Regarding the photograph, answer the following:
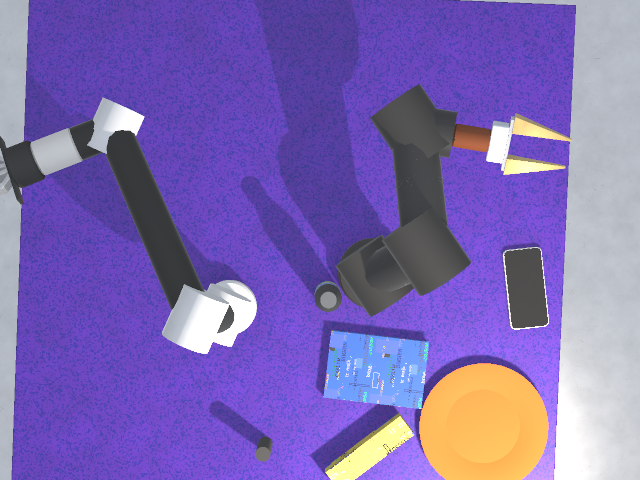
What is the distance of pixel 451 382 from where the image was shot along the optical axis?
190.9cm

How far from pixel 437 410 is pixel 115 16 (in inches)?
39.64

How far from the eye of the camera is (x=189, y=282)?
156.6cm

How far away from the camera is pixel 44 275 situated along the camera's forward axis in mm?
1918

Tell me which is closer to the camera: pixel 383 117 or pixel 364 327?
pixel 383 117

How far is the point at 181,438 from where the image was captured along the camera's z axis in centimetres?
192.3

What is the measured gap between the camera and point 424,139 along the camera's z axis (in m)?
1.634

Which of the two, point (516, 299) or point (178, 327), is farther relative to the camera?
point (516, 299)

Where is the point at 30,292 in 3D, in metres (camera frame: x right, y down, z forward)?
(-0.575, 0.104, 1.918)

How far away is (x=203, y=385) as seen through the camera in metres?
1.922

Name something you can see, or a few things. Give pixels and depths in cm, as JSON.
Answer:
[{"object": "bottle", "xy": [328, 296], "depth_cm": 176.4}, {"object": "box", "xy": [370, 450], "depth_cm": 188.6}]

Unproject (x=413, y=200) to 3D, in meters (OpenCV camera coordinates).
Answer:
(0.157, -0.066, 1.623)

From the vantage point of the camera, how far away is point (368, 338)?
1901 mm

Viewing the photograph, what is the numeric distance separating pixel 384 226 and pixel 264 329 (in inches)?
12.37

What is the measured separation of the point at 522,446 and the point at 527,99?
688mm

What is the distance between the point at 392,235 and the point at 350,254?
11.29 inches

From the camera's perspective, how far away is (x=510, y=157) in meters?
1.674
